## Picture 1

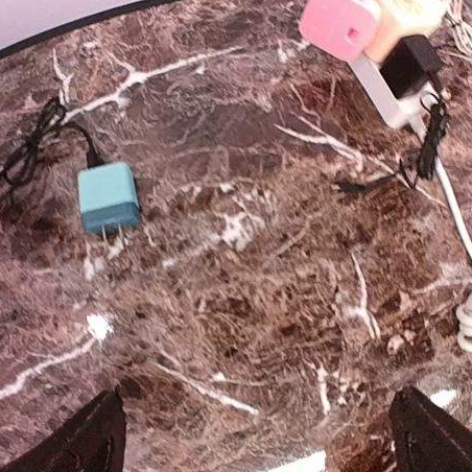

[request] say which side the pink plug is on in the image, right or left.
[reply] right
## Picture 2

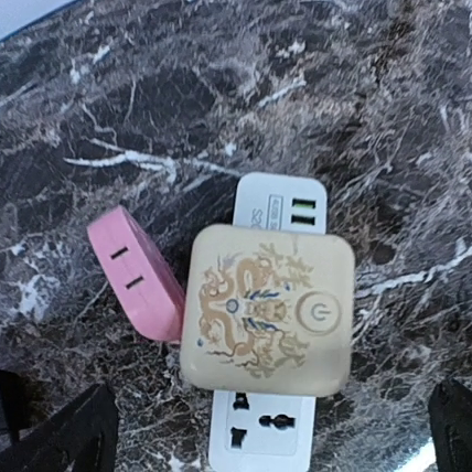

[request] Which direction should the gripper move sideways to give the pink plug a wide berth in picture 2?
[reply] right
